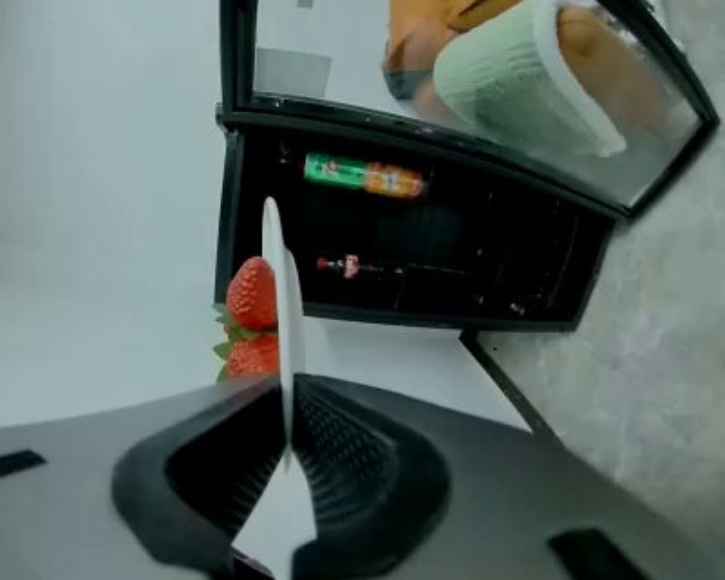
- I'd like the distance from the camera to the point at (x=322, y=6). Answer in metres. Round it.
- 0.24 metres.
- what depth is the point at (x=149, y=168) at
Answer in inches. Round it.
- 27 inches.
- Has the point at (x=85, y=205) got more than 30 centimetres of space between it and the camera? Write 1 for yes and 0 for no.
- 1
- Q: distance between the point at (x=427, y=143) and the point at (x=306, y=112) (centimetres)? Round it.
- 21 centimetres.
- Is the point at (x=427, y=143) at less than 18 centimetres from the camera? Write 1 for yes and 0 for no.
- 0
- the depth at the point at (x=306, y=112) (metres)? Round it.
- 0.36 metres.
